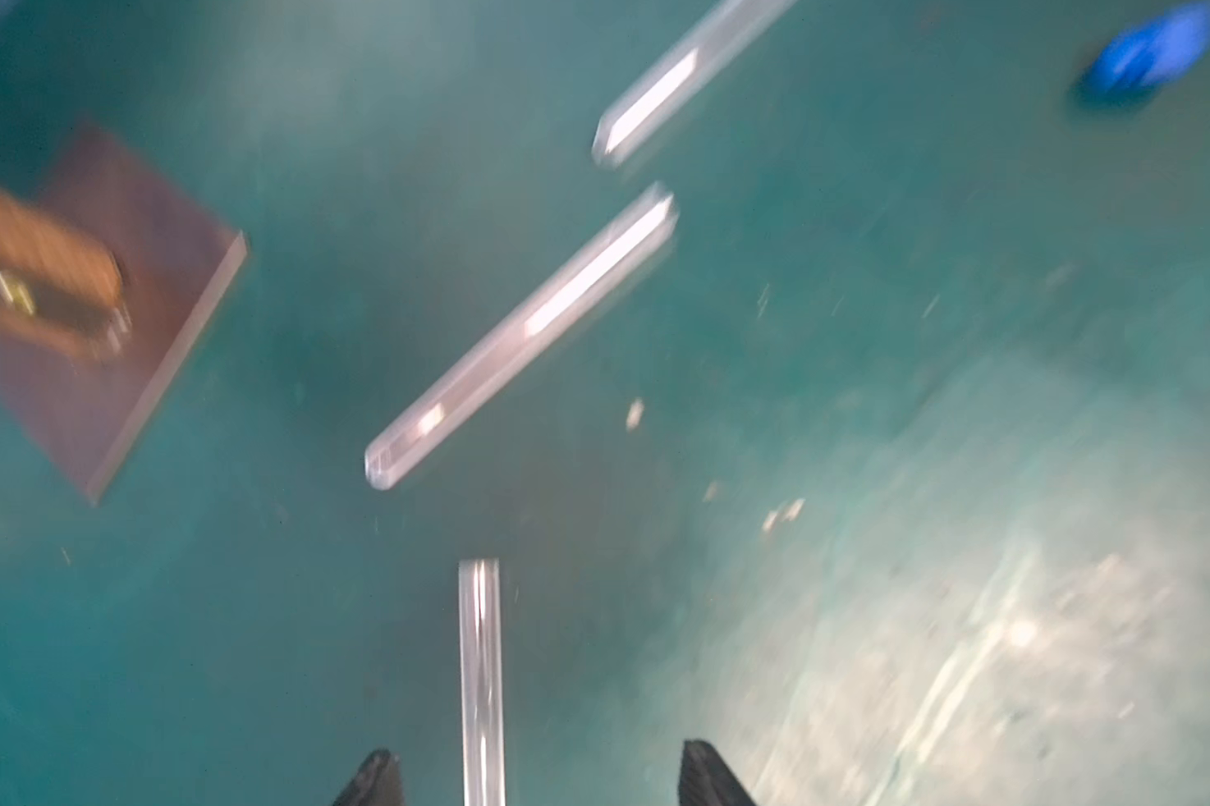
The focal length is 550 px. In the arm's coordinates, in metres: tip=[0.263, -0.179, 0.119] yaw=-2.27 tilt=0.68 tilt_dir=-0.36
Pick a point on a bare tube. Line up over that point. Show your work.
Bare tube: pixel (637, 233)
Going straight down, the gripper lands at: (615, 650)
Gap right in the picture ≈ 0.013 m
Gap up in the picture ≈ 0.143 m
Picture right, in the arm's axes = (cos(yaw), sin(yaw)) = (cos(-2.27), sin(-2.27)) = (-0.644, -0.765)
Picture up, in the arm's axes = (-sin(yaw), cos(yaw)) = (0.765, -0.644)
Move = gap right * picture right + gap up * picture up = 0.013 * (-0.644, -0.765) + 0.143 * (0.765, -0.644) = (0.101, -0.102) m
New position = tip + move = (0.263, -0.179) + (0.101, -0.102) = (0.364, -0.281) m
Length of the move = sqrt(0.101^2 + (-0.102)^2) = 0.144 m
Lined up before moving (within 0.02 m)? 0.144 >= 0.02, so no
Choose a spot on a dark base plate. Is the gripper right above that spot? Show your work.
Dark base plate: pixel (84, 405)
Going straight down, the gripper lands at: (615, 650)
Gap right in the picture ≈ -0.253 m
Gap up in the picture ≈ 0.098 m
Picture right, in the arm's axes = (cos(yaw), sin(yaw)) = (cos(-2.27), sin(-2.27)) = (-0.644, -0.765)
Picture up, in the arm's axes = (-sin(yaw), cos(yaw)) = (0.765, -0.644)
Move = gap right * picture right + gap up * picture up = -0.253 * (-0.644, -0.765) + 0.098 * (0.765, -0.644) = (0.238, 0.130) m
New position = tip + move = (0.263, -0.179) + (0.238, 0.130) = (0.501, -0.049) m
Length of the move = sqrt(0.238^2 + 0.130^2) = 0.271 m
Lined up (within 0.02 m)? 0.271 >= 0.02, so no
